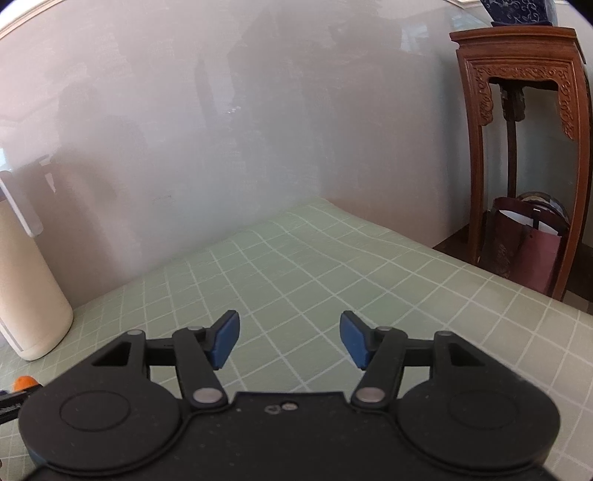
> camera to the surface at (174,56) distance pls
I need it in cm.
31.5 centimetres
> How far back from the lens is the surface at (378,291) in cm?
23.7 centimetres
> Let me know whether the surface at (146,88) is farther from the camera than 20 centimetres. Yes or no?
yes
